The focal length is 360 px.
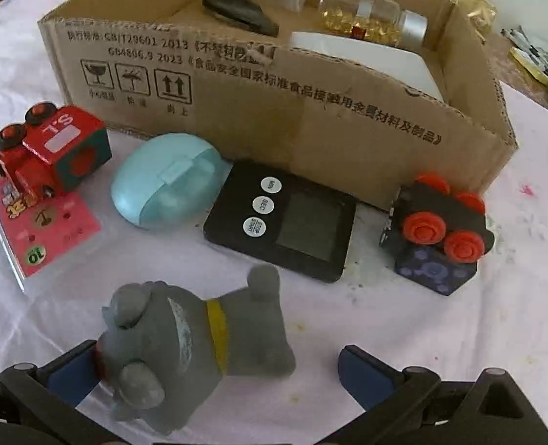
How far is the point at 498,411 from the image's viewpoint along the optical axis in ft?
0.228

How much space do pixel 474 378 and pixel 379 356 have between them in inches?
2.24

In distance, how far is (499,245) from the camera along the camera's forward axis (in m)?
0.202

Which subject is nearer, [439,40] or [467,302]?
[467,302]

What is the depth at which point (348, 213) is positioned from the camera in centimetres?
18.4

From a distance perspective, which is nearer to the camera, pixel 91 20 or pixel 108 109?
pixel 91 20

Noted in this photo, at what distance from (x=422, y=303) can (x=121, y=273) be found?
0.148m

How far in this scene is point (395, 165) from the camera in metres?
0.164

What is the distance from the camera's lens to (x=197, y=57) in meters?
0.150

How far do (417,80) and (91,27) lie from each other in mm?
174

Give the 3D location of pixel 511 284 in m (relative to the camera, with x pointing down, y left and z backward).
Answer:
(0.033, -0.148, -0.187)

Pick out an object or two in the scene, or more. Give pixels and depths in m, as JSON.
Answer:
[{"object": "flat case", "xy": [239, 15], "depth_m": 0.264}, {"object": "tub", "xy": [371, 54], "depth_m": 0.190}, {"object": "card", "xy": [45, 230], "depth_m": 0.152}]

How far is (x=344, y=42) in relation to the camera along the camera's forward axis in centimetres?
19.3

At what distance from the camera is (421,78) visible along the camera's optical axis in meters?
0.186

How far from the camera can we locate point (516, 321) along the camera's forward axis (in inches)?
6.83

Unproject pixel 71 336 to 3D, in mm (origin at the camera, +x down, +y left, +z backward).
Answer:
(49, 88, -135)

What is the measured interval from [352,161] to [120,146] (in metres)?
0.131

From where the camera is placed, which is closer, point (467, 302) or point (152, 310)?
point (152, 310)
